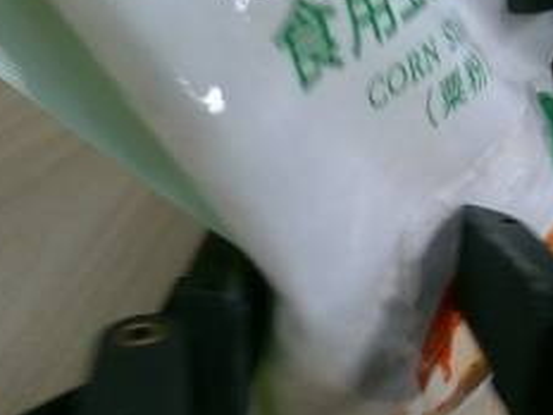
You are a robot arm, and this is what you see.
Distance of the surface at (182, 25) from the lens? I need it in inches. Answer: 3.0 inches
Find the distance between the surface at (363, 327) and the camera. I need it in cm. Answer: 9.8 centimeters
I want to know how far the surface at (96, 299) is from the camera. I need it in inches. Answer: 6.2 inches
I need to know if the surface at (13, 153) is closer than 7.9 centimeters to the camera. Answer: Nope
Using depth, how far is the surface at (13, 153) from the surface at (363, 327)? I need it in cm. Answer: 13.8 centimeters
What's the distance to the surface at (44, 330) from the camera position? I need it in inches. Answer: 5.8 inches
